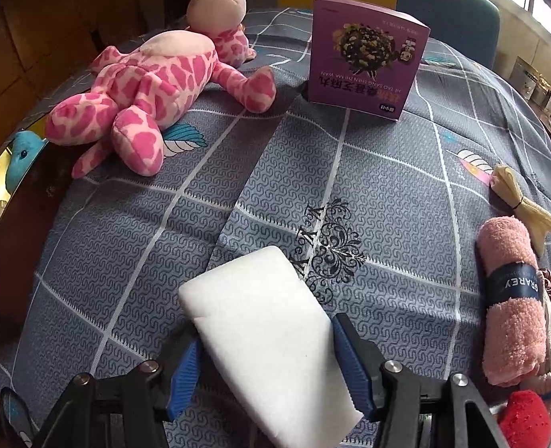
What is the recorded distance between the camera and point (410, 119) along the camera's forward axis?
23.0 cm

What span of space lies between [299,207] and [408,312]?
0.093 m

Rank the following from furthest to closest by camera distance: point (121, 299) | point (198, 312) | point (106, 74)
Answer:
1. point (106, 74)
2. point (121, 299)
3. point (198, 312)

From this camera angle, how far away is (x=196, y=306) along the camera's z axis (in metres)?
0.099

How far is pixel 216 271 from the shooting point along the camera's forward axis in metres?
0.111

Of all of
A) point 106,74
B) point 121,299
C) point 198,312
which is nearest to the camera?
point 198,312

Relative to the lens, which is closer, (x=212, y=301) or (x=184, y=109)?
(x=212, y=301)

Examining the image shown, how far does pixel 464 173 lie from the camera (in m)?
0.190

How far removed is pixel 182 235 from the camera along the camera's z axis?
14.3 cm

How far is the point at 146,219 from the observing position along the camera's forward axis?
15.0 cm

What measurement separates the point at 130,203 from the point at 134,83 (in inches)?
3.96

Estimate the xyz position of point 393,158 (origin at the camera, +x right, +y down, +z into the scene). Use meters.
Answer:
(0.102, -0.059, 0.191)

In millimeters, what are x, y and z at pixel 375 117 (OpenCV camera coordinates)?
(105, -115, 227)

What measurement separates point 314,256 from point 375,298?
0.140 feet

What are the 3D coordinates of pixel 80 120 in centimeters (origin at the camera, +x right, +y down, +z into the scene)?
(-14.7, -8.5, 13.2)

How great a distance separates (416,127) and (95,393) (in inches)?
12.52

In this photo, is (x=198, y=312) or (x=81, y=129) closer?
(x=198, y=312)

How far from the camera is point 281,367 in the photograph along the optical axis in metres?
0.088

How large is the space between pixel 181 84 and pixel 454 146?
28.1 centimetres

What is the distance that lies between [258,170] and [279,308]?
9.2 centimetres

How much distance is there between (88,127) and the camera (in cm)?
14.2

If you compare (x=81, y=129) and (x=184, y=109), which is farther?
(x=184, y=109)

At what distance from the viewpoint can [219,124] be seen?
0.209 metres
